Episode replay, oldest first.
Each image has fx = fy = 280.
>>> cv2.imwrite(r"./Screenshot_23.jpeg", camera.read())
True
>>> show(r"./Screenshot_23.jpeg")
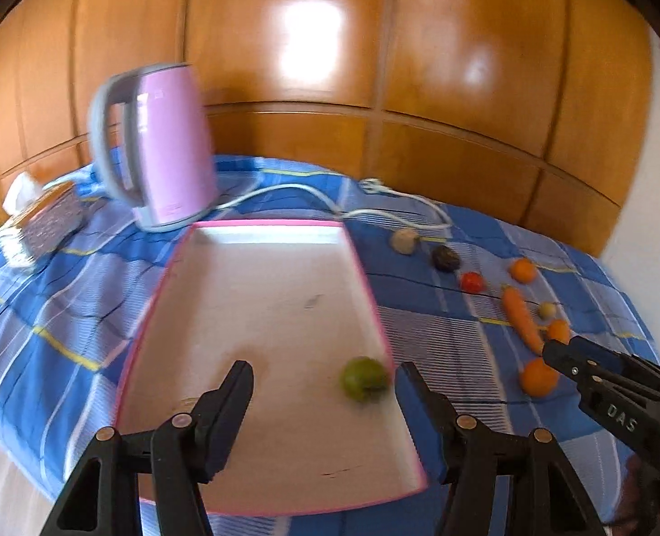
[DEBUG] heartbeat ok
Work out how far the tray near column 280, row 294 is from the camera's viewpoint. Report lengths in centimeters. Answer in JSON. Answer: {"estimate_cm": 26.9}
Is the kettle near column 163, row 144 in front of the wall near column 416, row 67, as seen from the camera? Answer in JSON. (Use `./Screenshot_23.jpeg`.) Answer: {"estimate": true}
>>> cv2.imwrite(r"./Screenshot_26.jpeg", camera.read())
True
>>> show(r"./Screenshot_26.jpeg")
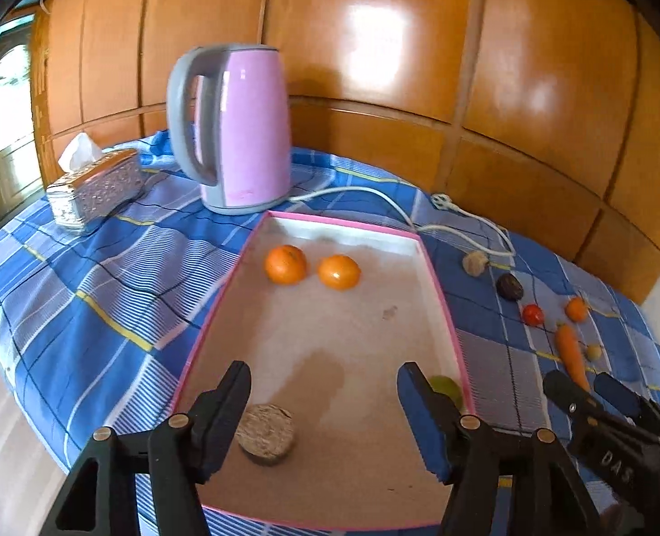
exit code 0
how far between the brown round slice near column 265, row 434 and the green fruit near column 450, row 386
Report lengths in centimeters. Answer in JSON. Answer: {"estimate_cm": 12.4}
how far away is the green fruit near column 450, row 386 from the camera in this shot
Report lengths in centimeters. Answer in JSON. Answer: {"estimate_cm": 16.5}
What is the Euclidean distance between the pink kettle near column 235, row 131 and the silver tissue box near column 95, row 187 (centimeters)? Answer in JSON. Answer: {"estimate_cm": 26.1}
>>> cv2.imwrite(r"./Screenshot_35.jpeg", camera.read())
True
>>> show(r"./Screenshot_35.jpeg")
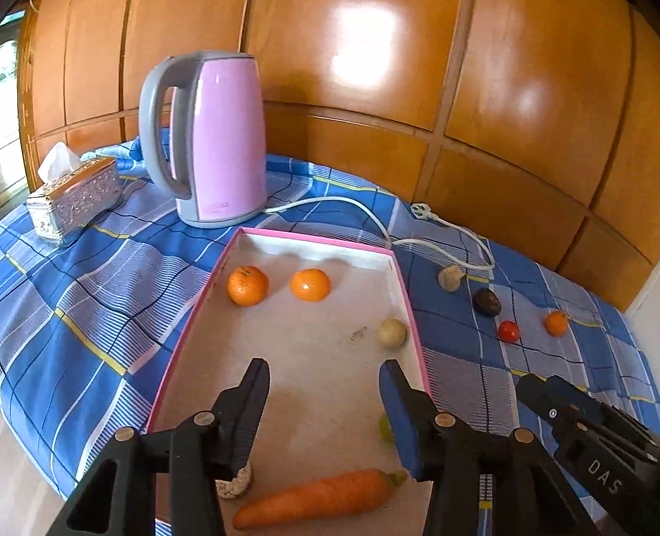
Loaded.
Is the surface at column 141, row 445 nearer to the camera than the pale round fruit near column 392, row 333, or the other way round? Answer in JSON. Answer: {"estimate": "surface at column 141, row 445"}
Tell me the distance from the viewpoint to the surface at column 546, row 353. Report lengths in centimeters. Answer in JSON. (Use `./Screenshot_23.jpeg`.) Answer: {"estimate_cm": 14.6}
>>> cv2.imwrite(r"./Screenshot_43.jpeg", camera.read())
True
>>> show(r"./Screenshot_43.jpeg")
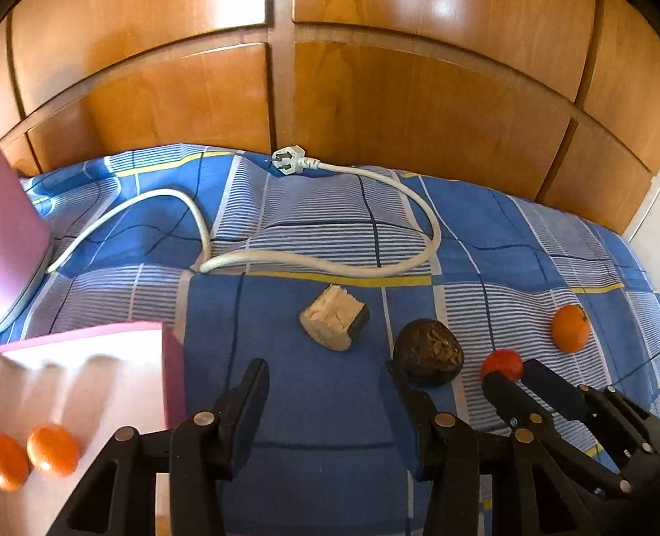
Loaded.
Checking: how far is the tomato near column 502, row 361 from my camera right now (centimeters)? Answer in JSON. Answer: {"estimate_cm": 13.8}
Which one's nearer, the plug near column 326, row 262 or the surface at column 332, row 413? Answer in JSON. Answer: {"estimate": "surface at column 332, row 413"}
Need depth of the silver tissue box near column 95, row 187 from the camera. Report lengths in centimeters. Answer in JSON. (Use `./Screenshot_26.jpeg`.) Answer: {"estimate_cm": 31.6}
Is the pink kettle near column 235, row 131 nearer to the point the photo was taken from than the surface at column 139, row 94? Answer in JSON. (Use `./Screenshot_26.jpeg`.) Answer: {"estimate": true}
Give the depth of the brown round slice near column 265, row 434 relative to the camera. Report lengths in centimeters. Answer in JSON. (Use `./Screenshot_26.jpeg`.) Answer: {"estimate_cm": 12.9}
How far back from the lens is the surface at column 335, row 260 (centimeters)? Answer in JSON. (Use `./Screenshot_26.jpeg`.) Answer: {"estimate_cm": 26.7}
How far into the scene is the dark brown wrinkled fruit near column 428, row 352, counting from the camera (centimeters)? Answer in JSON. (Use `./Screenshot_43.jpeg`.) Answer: {"estimate_cm": 13.9}
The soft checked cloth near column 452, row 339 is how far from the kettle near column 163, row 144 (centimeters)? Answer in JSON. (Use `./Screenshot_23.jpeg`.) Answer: {"estimate_cm": 40.9}
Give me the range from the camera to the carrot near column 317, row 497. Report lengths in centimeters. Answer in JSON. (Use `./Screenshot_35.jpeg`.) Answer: {"estimate_cm": 11.6}
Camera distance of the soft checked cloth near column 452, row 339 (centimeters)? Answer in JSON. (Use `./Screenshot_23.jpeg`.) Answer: {"estimate_cm": 25.1}
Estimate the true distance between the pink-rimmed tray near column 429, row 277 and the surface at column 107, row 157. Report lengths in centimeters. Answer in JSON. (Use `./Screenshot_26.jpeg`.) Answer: {"estimate_cm": 53.6}
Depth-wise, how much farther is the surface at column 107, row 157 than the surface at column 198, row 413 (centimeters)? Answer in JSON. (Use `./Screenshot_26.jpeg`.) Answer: {"estimate_cm": 27.2}
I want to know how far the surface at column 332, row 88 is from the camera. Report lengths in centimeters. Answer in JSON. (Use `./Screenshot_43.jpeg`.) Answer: {"estimate_cm": 24.1}
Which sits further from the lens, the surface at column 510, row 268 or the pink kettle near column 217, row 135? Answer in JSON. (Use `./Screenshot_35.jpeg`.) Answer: {"estimate": "surface at column 510, row 268"}
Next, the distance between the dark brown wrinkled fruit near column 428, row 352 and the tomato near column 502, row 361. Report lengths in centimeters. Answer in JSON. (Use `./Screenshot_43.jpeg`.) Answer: {"estimate_cm": 5.2}
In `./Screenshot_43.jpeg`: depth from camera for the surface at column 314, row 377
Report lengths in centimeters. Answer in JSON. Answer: {"estimate_cm": 14.3}
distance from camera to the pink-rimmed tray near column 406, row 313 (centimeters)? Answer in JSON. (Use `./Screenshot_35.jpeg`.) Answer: {"estimate_cm": 25.6}
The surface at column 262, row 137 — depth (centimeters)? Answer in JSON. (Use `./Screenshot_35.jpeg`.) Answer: {"estimate_cm": 35.1}
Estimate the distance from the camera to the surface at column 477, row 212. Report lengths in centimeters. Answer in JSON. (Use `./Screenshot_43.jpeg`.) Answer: {"estimate_cm": 25.8}
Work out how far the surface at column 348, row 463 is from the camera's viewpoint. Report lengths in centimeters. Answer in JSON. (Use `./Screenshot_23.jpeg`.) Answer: {"estimate_cm": 14.6}
